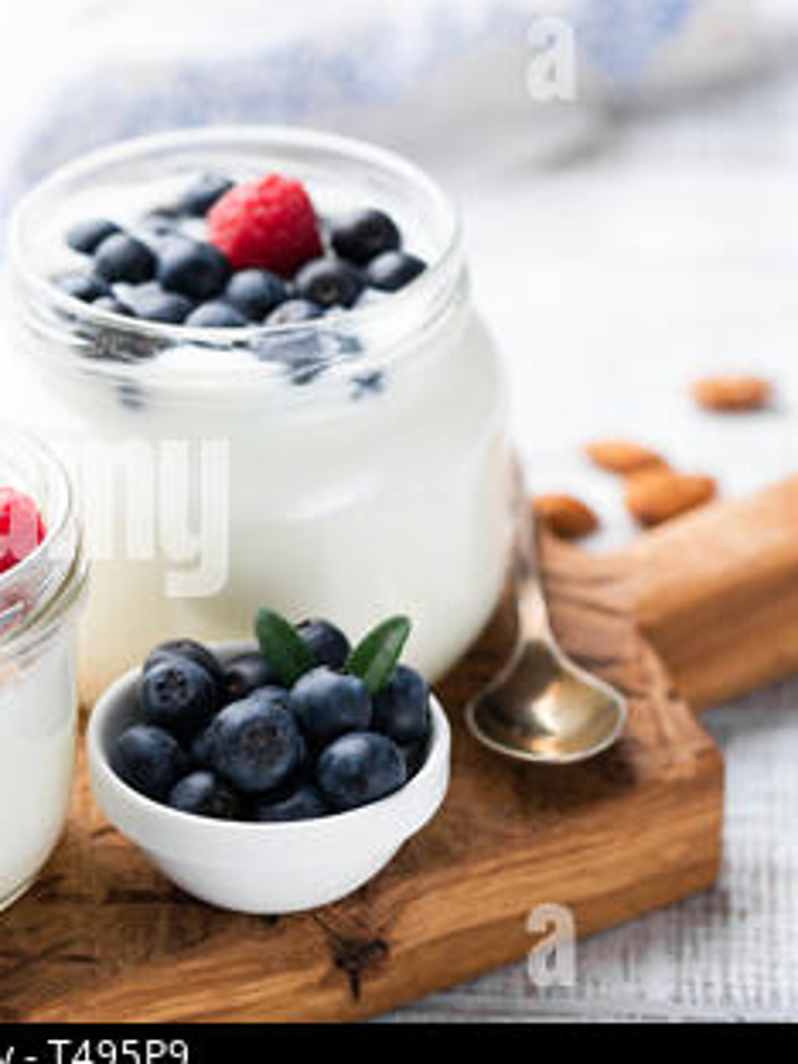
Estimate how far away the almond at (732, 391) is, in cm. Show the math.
Opposite edges: (691, 393), (774, 393)
Actual span ≈ 2.0 cm
Span in pixels = 774 - 691 = 83 px
Focal length ≈ 3640 px
Depth = focal length * actual span / span in pixels = 3640 * 2.0 / 83 = 87.7 cm
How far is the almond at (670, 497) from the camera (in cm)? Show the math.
Opposite edges: (628, 512), (712, 477)
Actual span ≈ 2.1 cm
Span in pixels = sqrt((712 - 628)^2 + (512 - 477)^2) = 91 px
Depth = focal length * actual span / span in pixels = 3640 * 2.1 / 91 = 84.0 cm
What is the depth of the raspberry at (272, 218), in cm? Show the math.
Opposite edges: (205, 224), (320, 224)
Actual span ≈ 2.2 cm
Span in pixels = 320 - 205 = 115 px
Depth = focal length * actual span / span in pixels = 3640 * 2.2 / 115 = 69.6 cm
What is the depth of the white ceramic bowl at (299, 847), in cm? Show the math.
Opposite edges: (88, 763), (447, 795)
Actual span ≈ 6.4 cm
Span in pixels = sqrt((447 - 88)^2 + (795 - 763)^2) = 360 px
Depth = focal length * actual span / span in pixels = 3640 * 6.4 / 360 = 64.7 cm
